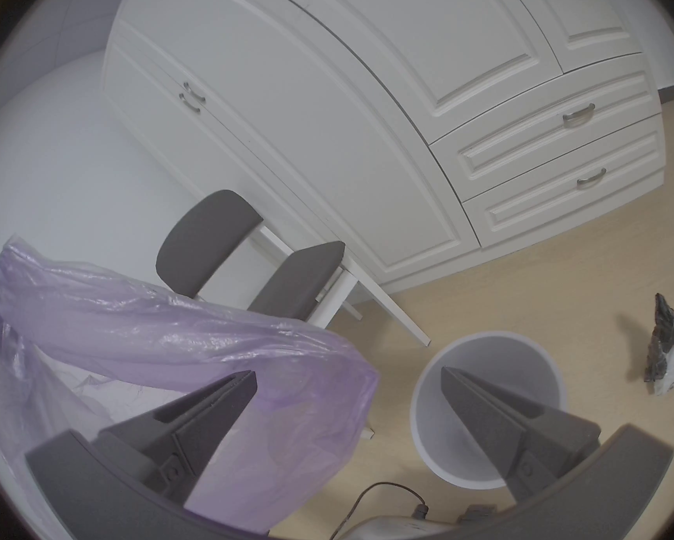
[INFO] pixel (481, 299) z-depth: 0.539 m
[INFO] pixel (314, 88) z-depth: 0.387 m
[INFO] pixel (482, 225) z-depth: 0.510 m
[INFO] pixel (507, 134) z-depth: 0.322 m
